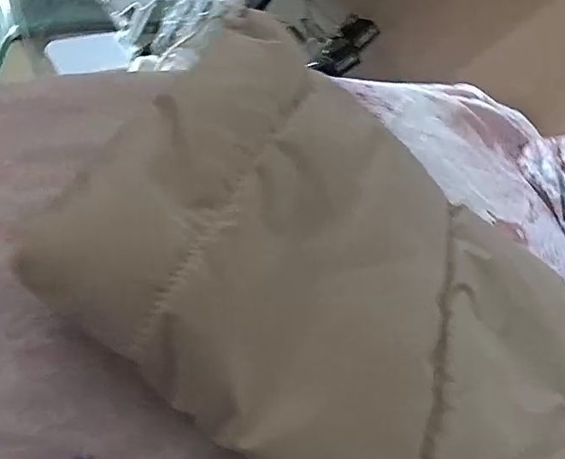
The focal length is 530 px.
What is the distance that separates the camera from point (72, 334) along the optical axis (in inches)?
5.22

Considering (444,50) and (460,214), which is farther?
(444,50)

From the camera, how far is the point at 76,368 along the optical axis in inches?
5.04

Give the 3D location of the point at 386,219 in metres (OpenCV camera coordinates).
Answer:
(0.038, -0.004, 0.189)

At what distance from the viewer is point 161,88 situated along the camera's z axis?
0.21 m

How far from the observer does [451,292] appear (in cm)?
19.9

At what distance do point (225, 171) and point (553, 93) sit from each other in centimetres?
55.2

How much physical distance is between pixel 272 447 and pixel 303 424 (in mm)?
11

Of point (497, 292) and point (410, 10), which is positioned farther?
point (410, 10)

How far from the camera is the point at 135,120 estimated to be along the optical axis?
0.474 ft

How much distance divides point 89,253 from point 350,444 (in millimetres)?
85

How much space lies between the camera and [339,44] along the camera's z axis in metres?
0.69

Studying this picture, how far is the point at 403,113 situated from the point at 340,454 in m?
0.24

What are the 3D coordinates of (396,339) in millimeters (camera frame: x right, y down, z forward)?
(36, 35, 162)

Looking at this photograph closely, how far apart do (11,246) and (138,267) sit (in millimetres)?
47

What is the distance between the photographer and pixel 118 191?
0.13 m

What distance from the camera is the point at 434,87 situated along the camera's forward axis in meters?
0.40

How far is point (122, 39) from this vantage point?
0.60 meters

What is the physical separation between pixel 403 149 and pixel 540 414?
12.8 centimetres

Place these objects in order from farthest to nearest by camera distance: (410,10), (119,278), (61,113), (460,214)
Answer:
(410,10), (460,214), (61,113), (119,278)

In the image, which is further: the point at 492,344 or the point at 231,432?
the point at 492,344

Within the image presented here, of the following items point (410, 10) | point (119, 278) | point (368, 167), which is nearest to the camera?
point (119, 278)

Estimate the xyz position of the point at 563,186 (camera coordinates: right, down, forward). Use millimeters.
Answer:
(245, -48, 421)
